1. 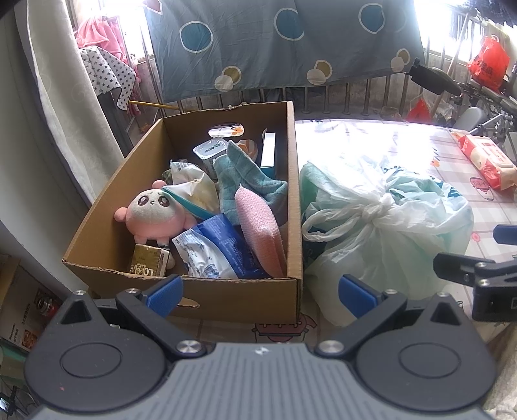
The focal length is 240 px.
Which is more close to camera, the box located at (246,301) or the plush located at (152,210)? The box is in front.
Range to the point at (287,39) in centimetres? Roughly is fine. Somewhere near 112 cm.
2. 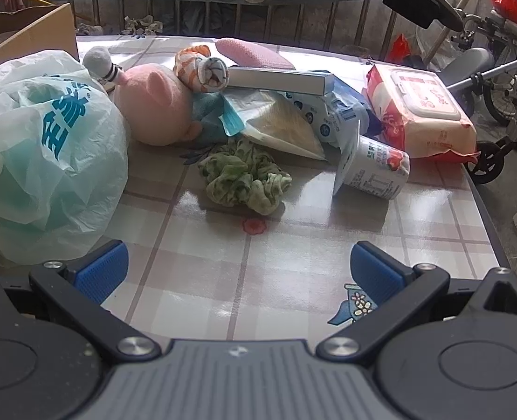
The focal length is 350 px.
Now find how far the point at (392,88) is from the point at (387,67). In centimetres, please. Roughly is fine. I'd say 6 cm.
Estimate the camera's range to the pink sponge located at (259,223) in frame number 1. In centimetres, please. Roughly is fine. 25 cm or so.
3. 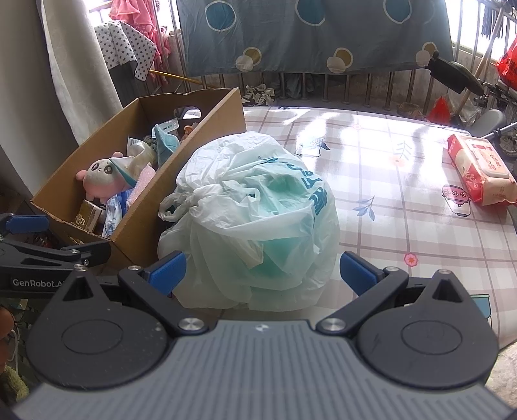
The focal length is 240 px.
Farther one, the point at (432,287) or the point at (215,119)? Probably the point at (215,119).
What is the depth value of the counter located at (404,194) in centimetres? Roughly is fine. 36 cm or so.
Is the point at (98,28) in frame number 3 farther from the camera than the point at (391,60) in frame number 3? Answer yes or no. no
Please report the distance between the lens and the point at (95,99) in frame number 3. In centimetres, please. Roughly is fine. About 69 cm from the camera.
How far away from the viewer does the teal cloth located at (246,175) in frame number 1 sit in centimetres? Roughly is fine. Roughly 33 cm.
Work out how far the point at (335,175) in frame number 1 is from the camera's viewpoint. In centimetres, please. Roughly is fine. The point at (335,175) in frame number 1 sits about 25 cm away.
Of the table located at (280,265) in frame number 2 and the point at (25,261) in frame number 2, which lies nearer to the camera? The point at (25,261) in frame number 2 is the nearer one.
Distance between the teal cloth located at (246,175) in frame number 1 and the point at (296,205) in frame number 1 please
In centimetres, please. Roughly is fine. Best guess: 12 cm.
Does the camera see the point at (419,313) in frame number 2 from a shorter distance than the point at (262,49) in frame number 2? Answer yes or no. yes
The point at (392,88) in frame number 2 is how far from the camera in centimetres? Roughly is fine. The depth is 41 cm.
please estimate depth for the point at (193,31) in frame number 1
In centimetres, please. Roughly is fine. I'd say 108 cm.
